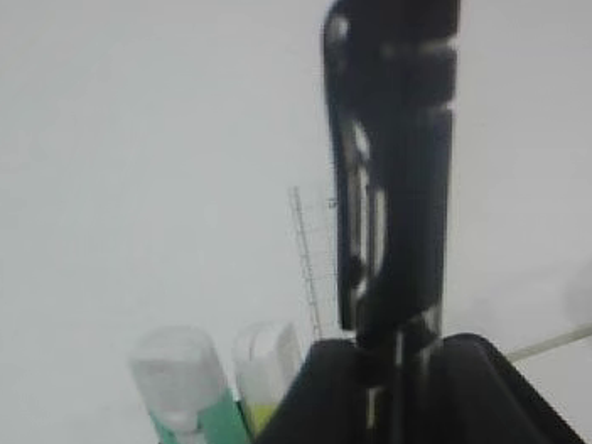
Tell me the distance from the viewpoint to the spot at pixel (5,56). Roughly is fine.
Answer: 55 cm
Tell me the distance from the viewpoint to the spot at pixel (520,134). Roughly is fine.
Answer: 49 cm
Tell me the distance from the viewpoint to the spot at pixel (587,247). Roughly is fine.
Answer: 40 cm
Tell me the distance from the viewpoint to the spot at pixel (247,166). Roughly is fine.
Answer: 45 cm
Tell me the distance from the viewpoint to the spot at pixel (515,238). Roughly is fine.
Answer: 40 cm
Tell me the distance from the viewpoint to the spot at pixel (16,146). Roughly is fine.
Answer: 46 cm
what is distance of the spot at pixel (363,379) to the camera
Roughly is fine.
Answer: 11 cm
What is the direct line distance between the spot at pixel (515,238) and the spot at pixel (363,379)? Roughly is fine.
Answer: 31 cm
